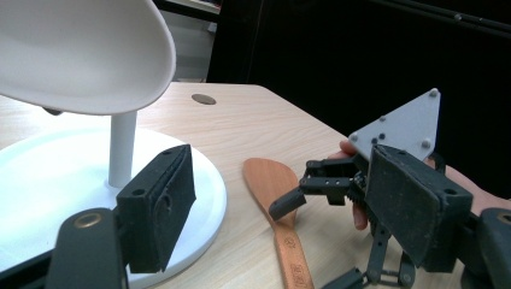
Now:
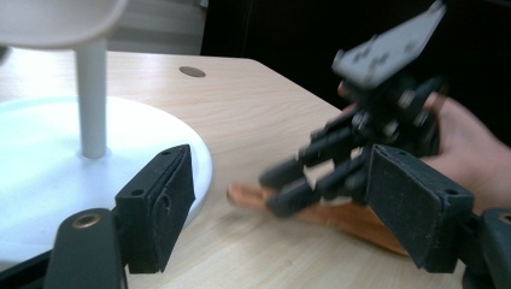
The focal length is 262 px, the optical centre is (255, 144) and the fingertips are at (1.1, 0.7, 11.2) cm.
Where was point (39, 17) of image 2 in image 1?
[96, 82]
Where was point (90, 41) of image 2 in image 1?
[142, 106]
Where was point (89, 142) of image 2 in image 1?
[116, 172]
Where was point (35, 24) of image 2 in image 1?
[94, 89]
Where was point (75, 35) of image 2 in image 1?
[127, 99]
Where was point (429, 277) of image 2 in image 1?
out of view
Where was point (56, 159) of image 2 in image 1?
[87, 189]
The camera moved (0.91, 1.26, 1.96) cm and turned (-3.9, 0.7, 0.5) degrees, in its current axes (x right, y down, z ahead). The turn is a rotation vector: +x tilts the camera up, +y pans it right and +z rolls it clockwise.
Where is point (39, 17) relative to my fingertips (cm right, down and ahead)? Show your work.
Same point in image 1: (96, 82)
Lens distortion: small
Without the rotation = (96, 82) rotated by (3.9, -0.7, -0.5) degrees = (88, 64)
Parallax in x = 88 - 39 = 49 px
Pixels from centre = 88 - 255 = -167 px
Depth = (focal length * move right - pixels from centre * move ahead) / parallax = (262 * 0.91 - (-167) * 1.96) / 49 = (238.42 - (-327.32)) / 49 = 565.74 / 49 = 11.5 cm
Right of the camera = (x - centre x) * depth / focal length = (39 - 255) * 11.5 / 262 = -9.5 cm
Down from the camera = (y - centre y) * depth / focal length = (17 - 144) * 11.5 / 262 = -5.6 cm
Offset = (right, down, depth) - fingertips = (-9.5, -5.6, 11.5) - (1.1, 0.7, 11.2) = (-10.6, -6.3, 0.3) cm
Between the fingers? no
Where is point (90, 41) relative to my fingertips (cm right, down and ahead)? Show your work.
Same point in image 1: (142, 106)
Lens distortion: small
Without the rotation = (142, 106) rotated by (3.9, -0.7, -0.5) degrees = (136, 88)
Parallax in y = 88 - 41 = 47 px
Pixels from centre = 88 - 144 = -56 px
Depth = (focal length * move down - pixels from centre * move ahead) / parallax = (262 * 1.26 - (-56) * 1.96) / 47 = (330.12 - (-109.76)) / 47 = 439.88 / 47 = 9.4 cm
Right of the camera = (x - centre x) * depth / focal length = (90 - 255) * 9.4 / 262 = -5.9 cm
Down from the camera = (y - centre y) * depth / focal length = (41 - 144) * 9.4 / 262 = -3.7 cm
Offset = (right, down, depth) - fingertips = (-5.9, -3.7, 9.4) - (1.1, 0.7, 11.2) = (-7.0, -4.4, -1.8) cm
Between the fingers? no
